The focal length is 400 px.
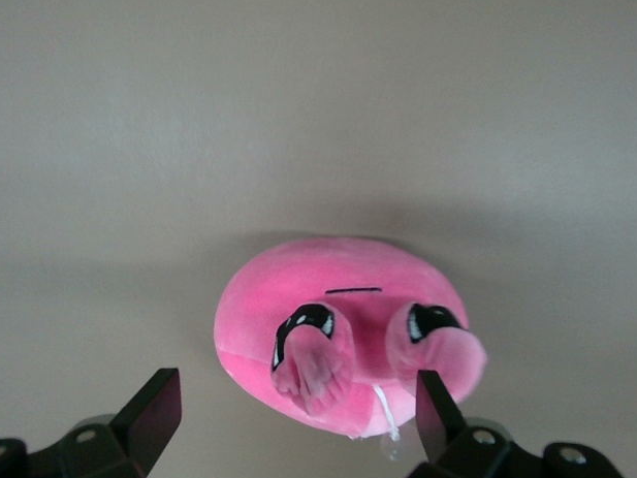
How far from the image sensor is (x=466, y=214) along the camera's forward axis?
36.6 cm

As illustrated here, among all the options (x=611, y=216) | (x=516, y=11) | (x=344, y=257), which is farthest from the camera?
(x=611, y=216)

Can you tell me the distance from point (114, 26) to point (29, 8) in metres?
0.066

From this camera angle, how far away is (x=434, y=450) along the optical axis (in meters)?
0.122

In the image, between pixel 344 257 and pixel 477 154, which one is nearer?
pixel 344 257

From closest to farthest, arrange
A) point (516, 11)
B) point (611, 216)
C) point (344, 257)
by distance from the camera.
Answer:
point (344, 257) < point (516, 11) < point (611, 216)

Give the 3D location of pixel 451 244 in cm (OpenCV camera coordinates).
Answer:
(12.4, 0.5, 37.0)

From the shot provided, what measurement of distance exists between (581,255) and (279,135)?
0.305m

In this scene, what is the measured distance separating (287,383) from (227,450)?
0.839 feet

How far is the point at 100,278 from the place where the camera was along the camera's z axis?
14.39 inches

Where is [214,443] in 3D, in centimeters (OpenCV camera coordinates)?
(-10.4, 20.3, 39.5)

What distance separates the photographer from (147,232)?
14.19 inches

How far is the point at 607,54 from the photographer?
0.348 m

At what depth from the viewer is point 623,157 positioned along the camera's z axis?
362 mm

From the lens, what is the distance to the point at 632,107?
35.5cm

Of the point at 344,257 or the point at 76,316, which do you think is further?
the point at 76,316

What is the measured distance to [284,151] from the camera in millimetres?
353

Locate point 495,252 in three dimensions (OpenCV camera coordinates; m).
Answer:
(0.166, 0.013, 0.373)

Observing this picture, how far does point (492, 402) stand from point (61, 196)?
0.452 meters

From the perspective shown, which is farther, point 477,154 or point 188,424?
point 188,424

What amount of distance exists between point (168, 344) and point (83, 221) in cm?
13.6

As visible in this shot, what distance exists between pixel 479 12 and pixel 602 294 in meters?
0.287

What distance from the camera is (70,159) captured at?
348 mm
